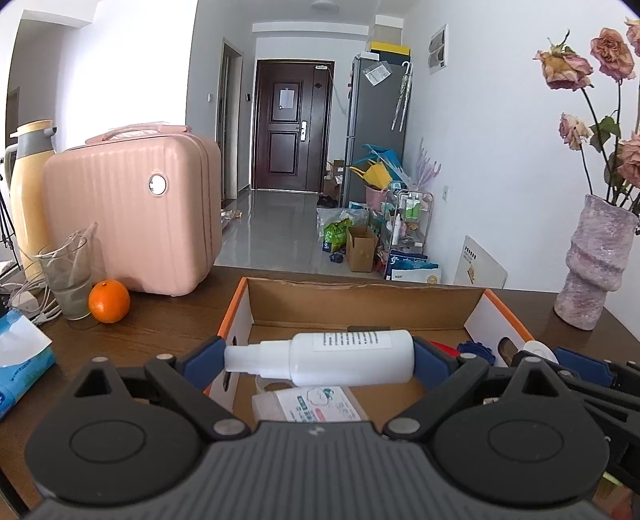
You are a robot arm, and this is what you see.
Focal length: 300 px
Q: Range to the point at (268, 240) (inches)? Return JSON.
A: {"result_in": 110}
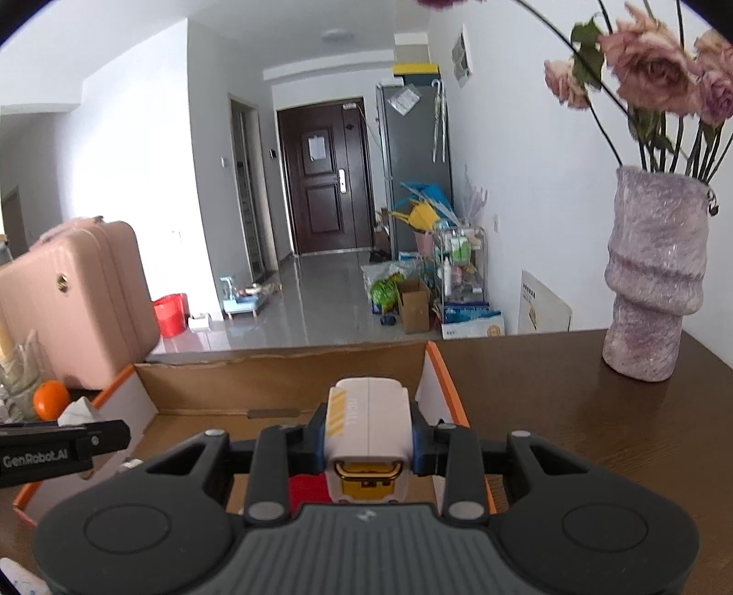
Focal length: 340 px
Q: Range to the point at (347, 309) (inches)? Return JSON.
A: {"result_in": 108}
